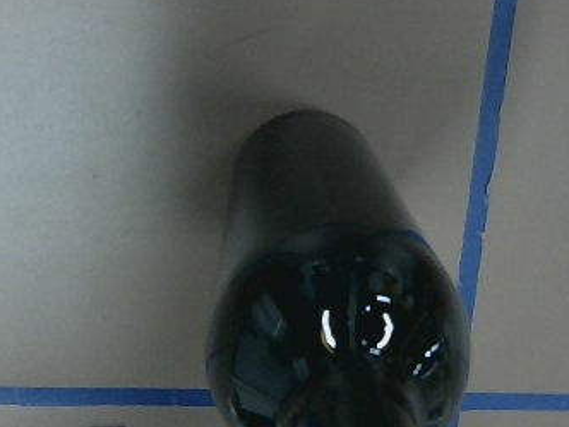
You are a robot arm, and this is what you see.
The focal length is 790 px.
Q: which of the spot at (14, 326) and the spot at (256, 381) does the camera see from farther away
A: The spot at (14, 326).
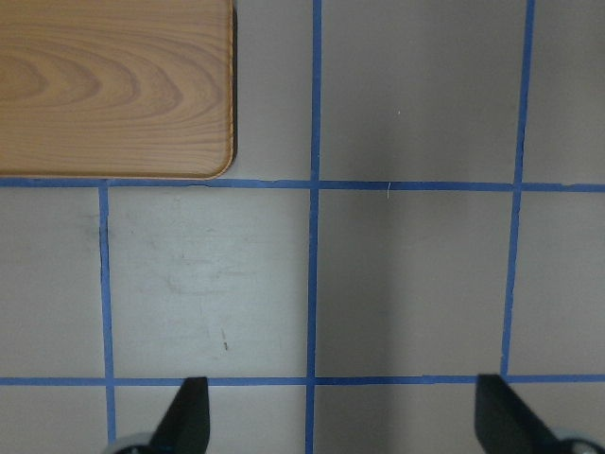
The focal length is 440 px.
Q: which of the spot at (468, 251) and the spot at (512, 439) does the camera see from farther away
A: The spot at (468, 251).
